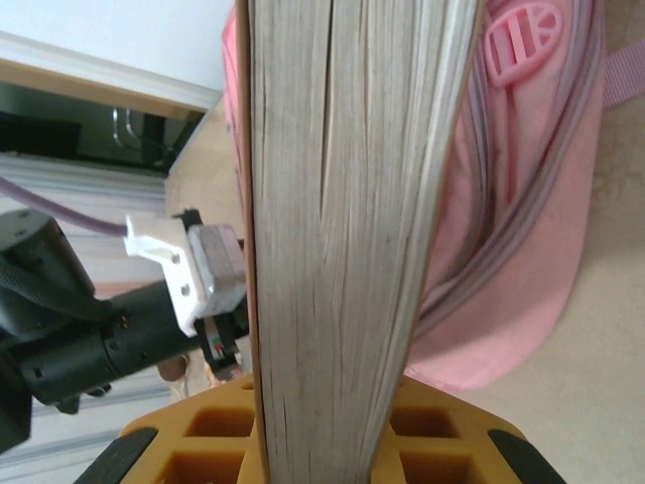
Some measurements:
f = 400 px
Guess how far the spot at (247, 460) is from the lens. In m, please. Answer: about 0.057 meters
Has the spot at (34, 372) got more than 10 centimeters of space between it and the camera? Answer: yes
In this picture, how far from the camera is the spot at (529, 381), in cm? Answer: about 22.3 centimeters
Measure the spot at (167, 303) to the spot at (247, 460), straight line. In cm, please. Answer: about 21.0 centimeters
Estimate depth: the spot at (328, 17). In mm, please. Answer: about 48 millimeters
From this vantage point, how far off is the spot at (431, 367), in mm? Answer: about 259 millimeters
